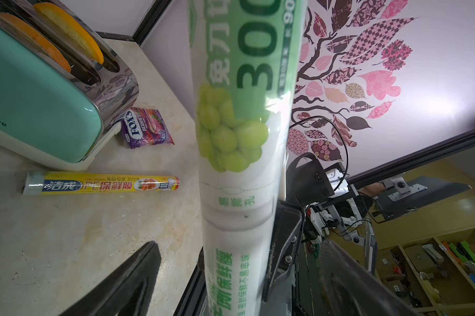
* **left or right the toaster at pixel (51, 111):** left
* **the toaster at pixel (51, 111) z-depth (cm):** 27.3
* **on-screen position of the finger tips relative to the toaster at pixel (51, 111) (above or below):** below
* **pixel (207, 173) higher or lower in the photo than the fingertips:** higher
